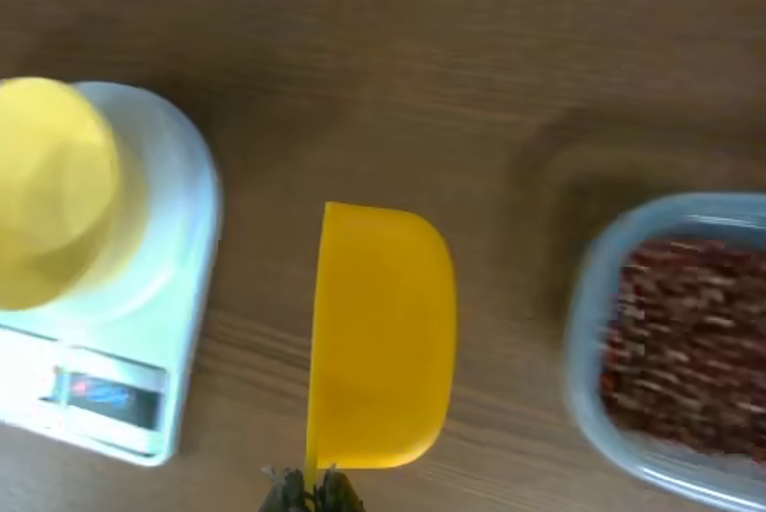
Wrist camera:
Question: From this vantage point, how far off is the yellow scoop seen at (382, 361)? Report lengths in mm. Tell me briefly.
Answer: The depth is 103 millimeters.

Question: The scale is how far from the camera? Report lengths in mm. Tell me briefly.
Answer: 332 millimeters.

Question: What length does the yellow scoop seen at (382, 361) have? Report lengths in mm. Tell me briefly.
Answer: I make the yellow scoop seen at (382, 361) about 50 millimeters.

Question: width of the yellow scoop seen at (382, 361)? Report lengths in mm. Tell me briefly.
Answer: 28 millimeters, roughly.

